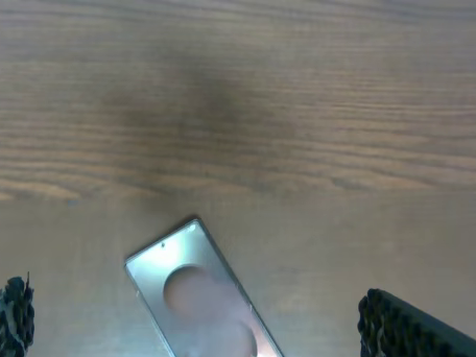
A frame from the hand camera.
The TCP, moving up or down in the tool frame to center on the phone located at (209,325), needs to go 16cm down.
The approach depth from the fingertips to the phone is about 13cm.
